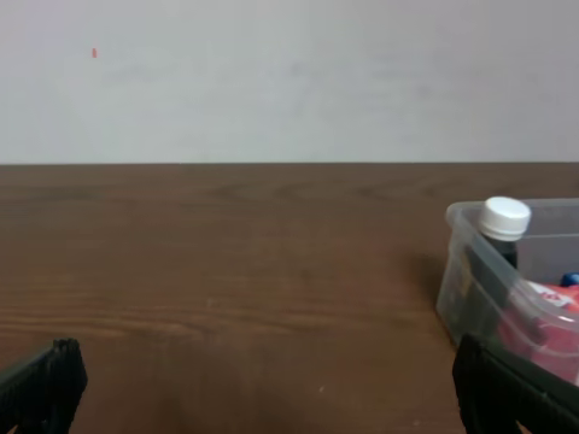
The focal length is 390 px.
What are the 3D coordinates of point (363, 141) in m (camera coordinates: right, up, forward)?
(0.114, 0.117, 0.620)

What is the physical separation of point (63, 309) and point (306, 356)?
8.44 inches

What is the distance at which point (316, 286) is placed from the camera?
37.7cm

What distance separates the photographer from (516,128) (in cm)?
63.8

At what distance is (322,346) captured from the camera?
0.314 m

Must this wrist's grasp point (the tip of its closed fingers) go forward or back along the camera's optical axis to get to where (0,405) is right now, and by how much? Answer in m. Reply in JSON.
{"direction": "back", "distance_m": 0.031}

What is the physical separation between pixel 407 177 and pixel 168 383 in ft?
1.482

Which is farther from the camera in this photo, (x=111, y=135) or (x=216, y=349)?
(x=111, y=135)

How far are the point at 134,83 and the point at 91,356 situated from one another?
0.392 meters

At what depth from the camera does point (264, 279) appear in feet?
1.248

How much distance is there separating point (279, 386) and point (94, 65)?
0.485m

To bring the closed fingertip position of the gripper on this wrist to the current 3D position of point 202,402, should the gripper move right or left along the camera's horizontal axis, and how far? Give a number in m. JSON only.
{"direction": "left", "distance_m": 0.052}

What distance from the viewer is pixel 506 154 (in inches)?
25.95

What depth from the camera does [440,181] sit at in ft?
1.949

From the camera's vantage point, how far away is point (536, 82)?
1.982 feet

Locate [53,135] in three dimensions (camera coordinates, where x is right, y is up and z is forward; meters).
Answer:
(-0.354, 0.122, 0.559)

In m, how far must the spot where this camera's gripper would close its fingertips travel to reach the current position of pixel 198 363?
0.219

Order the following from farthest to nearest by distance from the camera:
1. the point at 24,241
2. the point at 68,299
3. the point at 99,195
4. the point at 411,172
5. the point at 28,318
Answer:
the point at 411,172 > the point at 99,195 > the point at 24,241 > the point at 68,299 > the point at 28,318

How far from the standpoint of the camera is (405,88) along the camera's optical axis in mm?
586

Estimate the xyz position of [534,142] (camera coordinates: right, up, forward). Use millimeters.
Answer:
(392, 119, 654)

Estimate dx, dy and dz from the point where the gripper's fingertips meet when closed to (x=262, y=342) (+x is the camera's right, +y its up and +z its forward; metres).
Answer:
(-0.014, -0.067, 0.218)

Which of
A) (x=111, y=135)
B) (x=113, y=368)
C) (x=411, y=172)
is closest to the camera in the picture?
(x=113, y=368)

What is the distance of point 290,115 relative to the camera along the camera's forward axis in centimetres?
58.6

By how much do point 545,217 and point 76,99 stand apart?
58.1cm

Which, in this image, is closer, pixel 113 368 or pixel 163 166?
pixel 113 368
